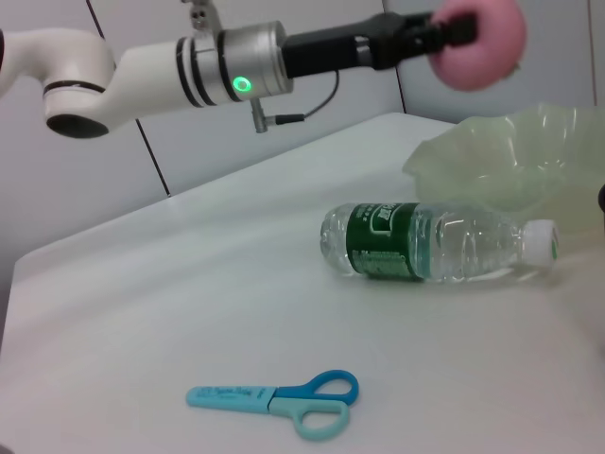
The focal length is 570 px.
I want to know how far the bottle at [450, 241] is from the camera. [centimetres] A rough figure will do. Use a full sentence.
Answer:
Seen from the camera, the bottle at [450, 241] lies at a depth of 42 centimetres.
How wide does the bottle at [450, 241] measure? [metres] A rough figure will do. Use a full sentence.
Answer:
Side to side, the width of the bottle at [450, 241] is about 0.06 metres.
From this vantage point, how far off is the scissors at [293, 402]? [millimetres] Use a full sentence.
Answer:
Relative to the camera, the scissors at [293, 402] sits at a depth of 358 millimetres.
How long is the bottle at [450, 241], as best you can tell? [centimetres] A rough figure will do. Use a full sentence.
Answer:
Lengthwise, the bottle at [450, 241] comes in at around 18 centimetres.
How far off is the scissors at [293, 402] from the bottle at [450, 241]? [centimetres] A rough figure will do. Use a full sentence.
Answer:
The real-world distance between the bottle at [450, 241] and the scissors at [293, 402] is approximately 16 centimetres.
